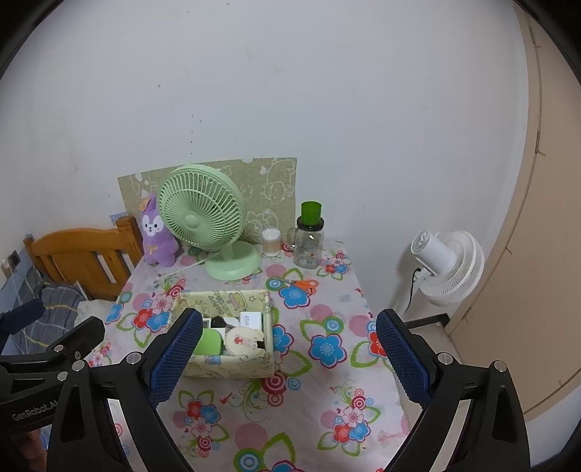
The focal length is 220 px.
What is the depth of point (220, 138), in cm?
55.0
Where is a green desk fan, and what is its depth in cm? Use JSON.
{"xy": [203, 214], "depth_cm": 43.6}
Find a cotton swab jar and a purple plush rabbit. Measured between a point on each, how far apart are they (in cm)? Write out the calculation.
Cotton swab jar: pixel (271, 242), depth ≈ 66.1 cm
Purple plush rabbit: pixel (156, 232), depth ≈ 59.3 cm
Difference in the image plane ≈ 35.2 cm
Depth difference = 66.1 - 59.3 = 6.8 cm
Total distance = sqrt(difference in the image plane^2 + depth difference^2) = sqrt(35.2^2 + 6.8^2) = 35.9 cm
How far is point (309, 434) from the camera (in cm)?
28.6
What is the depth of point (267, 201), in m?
0.676
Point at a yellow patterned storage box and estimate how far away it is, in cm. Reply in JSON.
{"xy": [232, 367], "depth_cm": 33.0}
